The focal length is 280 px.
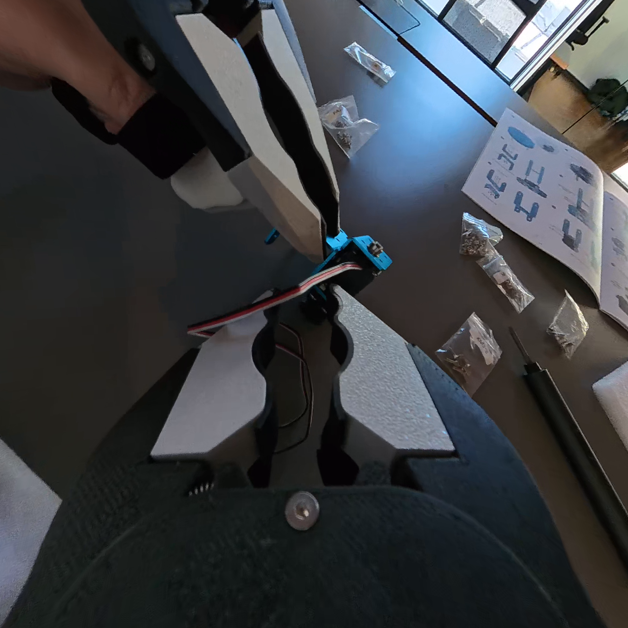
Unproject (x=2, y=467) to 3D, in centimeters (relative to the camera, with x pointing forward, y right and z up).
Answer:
(10.5, -12.0, -5.9)

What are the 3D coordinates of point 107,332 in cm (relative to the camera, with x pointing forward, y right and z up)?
(13.9, -10.4, -0.9)

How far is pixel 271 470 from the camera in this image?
0.473 feet

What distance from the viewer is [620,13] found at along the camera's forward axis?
3145 millimetres

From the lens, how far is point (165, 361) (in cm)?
14.4

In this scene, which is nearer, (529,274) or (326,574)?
(326,574)

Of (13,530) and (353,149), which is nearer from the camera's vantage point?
(13,530)

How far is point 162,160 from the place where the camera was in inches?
4.36

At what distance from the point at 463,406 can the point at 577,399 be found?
26.6 centimetres

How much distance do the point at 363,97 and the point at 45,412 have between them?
382 millimetres

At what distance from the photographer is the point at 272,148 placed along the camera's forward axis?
0.111 metres

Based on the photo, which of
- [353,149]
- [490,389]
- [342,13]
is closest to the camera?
[490,389]

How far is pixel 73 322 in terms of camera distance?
13.5 cm

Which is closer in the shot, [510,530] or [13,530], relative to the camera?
[510,530]

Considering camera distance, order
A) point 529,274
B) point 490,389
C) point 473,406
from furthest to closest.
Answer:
point 529,274
point 490,389
point 473,406

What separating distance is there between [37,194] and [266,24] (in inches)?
5.77

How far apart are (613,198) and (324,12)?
523 millimetres

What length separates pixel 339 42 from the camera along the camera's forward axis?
1.115 feet

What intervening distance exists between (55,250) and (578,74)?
5.939 metres

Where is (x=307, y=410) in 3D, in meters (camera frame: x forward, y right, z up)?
(0.163, -0.004, -0.056)

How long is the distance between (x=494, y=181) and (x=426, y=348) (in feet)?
0.884

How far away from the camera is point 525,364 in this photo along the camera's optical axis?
0.807 feet

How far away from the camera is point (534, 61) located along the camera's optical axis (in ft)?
7.615
